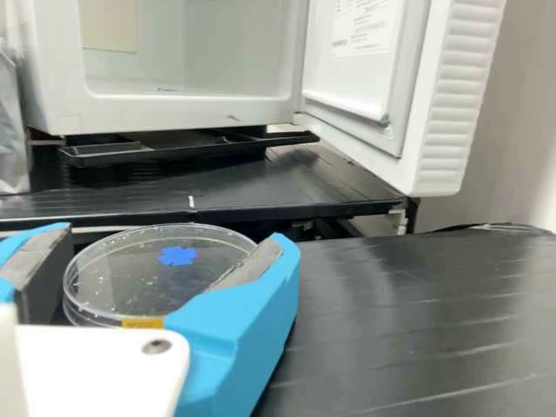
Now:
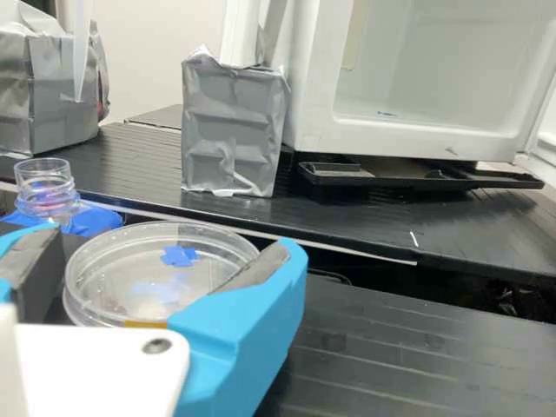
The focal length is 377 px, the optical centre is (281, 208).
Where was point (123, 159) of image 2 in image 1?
out of view
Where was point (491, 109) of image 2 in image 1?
[266, 76]
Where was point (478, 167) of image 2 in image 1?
[268, 130]
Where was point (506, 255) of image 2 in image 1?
[275, 198]
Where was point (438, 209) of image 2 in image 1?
[225, 173]
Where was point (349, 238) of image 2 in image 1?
[119, 214]
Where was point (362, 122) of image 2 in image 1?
[128, 97]
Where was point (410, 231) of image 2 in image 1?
[189, 195]
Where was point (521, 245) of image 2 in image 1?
[292, 187]
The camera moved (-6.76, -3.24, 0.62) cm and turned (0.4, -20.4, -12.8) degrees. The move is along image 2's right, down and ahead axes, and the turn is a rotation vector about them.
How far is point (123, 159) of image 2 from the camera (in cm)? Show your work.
Same point in image 1: out of view, so can't triangulate
Estimated depth ≈ 41.0 cm
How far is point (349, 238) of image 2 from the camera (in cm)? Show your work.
Same point in image 1: (119, 214)
Lens distortion: small
Corrected for the turn = (119, 214) rotated by (-0.4, 20.4, 12.8) degrees = (263, 197)
Disparity in x = 263 − 349 = -86 px
Pixels from centre = 263 − 281 = -18 px
Depth = (focal length × move right − pixels from centre × move ahead) / disparity = (377 × (-6.76) − (-18) × 0.62) / (-86) = (-2548.52 − (-11.16)) / (-86) = -2537.36 / (-86) = 29.5 cm
